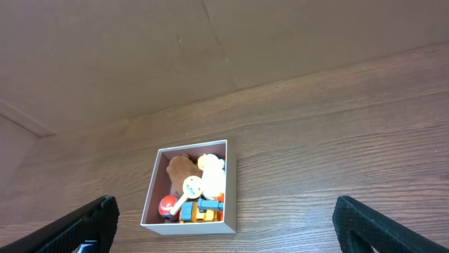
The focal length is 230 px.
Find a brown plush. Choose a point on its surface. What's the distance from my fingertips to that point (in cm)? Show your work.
Where the fingertips would meet: pixel (221, 209), depth ≈ 9.5 cm
Brown plush: pixel (181, 169), depth ≈ 55.4 cm
Ahead = object depth − fingertip depth = 55.4 − 9.5 = 45.9 cm
Right of the fingertips ≈ -10.0 cm
Down from the fingertips ≈ 7.1 cm
Total distance = √(ahead² + right² + down²) = √(45.9² + (-10.0)² + 7.1²) = 47.5 cm
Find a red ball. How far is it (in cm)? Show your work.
Pixel: (167, 203)
Edges: (168, 195), (168, 218)
Apparent span = 218 − 195 = 23 px
Actual span ≈ 5.2 cm
Distance = focal length × actual span ÷ apparent span = 230 × 5.2 ÷ 23 = 52.0 cm
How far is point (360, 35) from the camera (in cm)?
60.8
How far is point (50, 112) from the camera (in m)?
0.87
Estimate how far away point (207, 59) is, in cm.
67.3
